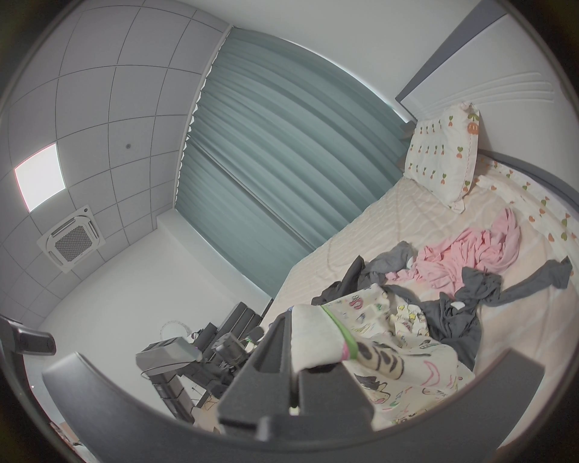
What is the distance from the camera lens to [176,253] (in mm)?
2771

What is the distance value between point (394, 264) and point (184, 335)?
310.7 cm

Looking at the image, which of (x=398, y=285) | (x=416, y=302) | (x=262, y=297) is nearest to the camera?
(x=416, y=302)

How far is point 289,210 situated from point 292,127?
94.8cm

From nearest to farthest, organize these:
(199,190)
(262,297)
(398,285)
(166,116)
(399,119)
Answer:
1. (398,285)
2. (399,119)
3. (166,116)
4. (199,190)
5. (262,297)

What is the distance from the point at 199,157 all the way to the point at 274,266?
6.762ft

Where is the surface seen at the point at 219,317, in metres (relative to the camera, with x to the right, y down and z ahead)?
(-1.294, 1.612, 2.564)

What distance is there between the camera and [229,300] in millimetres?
2846

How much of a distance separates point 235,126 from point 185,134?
100.4 centimetres

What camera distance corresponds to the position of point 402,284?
44.8 cm

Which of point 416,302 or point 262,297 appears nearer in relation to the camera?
point 416,302

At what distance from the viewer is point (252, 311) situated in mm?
2696

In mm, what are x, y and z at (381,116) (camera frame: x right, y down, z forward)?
(844, -1049, 1084)

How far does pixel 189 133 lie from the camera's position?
1.881m

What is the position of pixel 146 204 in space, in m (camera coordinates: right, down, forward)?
(-2.506, -0.483, 2.125)

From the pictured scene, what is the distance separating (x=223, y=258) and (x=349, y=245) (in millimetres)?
2606

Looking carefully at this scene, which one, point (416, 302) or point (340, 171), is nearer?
point (416, 302)

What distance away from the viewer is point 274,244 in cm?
225.0

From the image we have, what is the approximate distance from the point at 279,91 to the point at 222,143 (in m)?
0.972

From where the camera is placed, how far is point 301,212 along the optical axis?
1.844 m

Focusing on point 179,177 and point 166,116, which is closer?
point 166,116

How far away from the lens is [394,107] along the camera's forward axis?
3.064 feet

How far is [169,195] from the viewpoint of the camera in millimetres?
2576
